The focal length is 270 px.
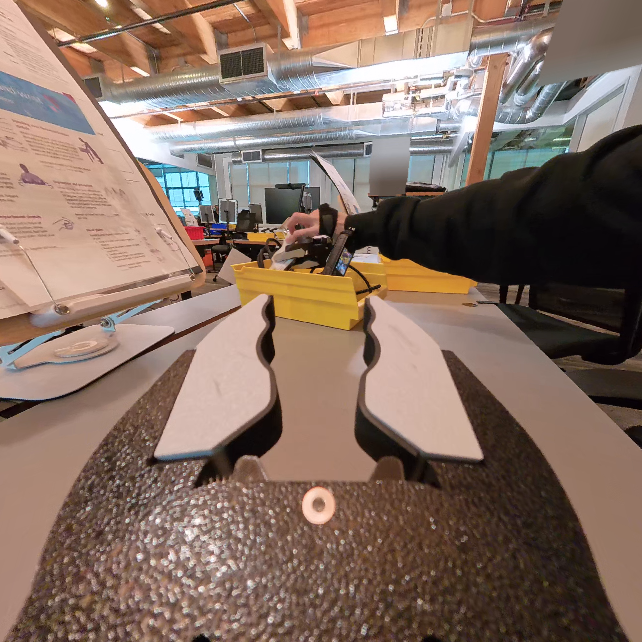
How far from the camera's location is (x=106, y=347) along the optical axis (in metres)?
0.408

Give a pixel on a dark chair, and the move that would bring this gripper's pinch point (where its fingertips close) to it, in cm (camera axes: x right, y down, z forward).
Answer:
(573,330), offset (104.8, 4.9, 97.6)

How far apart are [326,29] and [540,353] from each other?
15.772 feet

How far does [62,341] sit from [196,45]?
4.893m

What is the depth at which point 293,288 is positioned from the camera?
20.65 inches

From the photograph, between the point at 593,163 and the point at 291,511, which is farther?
the point at 593,163

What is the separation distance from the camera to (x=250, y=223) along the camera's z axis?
432.9 centimetres

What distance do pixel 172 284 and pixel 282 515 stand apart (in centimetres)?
41.3

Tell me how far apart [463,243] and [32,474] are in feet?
1.766

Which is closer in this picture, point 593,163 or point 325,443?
point 325,443

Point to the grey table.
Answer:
[451, 347]

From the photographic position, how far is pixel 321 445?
242 millimetres

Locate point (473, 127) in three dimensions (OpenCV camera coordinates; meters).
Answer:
(2.498, -3.160, 4.407)

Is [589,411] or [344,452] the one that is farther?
[589,411]

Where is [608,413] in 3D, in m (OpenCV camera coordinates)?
(1.407, 0.452, 1.320)

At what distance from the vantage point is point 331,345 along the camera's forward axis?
0.444 meters

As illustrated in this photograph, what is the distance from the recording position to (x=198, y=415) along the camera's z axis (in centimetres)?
6.9

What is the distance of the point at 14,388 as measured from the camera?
1.020 ft

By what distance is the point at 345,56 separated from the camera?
303.8cm

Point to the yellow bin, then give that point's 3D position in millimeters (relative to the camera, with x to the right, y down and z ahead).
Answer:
[306, 295], at (-29, -49, 516)

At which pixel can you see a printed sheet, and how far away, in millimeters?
(69, 208), 319 millimeters
